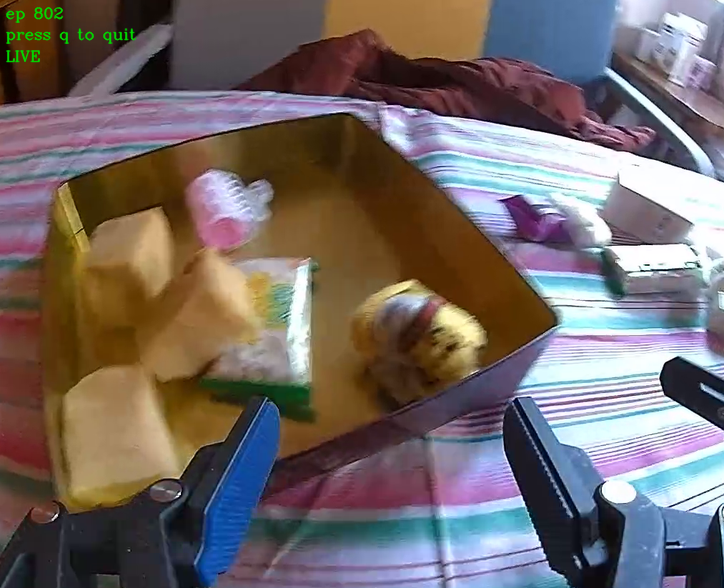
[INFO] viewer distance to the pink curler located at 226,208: 30.8 centimeters
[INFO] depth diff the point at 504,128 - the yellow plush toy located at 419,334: 31.8 centimeters
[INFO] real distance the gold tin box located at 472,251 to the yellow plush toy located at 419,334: 10.8 centimeters
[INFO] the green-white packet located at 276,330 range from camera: 24.4 centimeters
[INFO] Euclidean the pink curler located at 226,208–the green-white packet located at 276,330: 11.6 centimeters
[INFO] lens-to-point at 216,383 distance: 23.0 centimeters
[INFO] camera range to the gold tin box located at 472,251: 29.6 centimeters
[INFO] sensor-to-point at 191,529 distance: 7.1 centimeters
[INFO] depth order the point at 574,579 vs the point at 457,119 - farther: the point at 457,119
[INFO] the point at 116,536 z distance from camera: 6.7 centimeters
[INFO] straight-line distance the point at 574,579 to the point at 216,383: 20.6 centimeters
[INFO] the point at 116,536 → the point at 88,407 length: 14.9 centimeters
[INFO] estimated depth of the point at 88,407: 18.6 centimeters
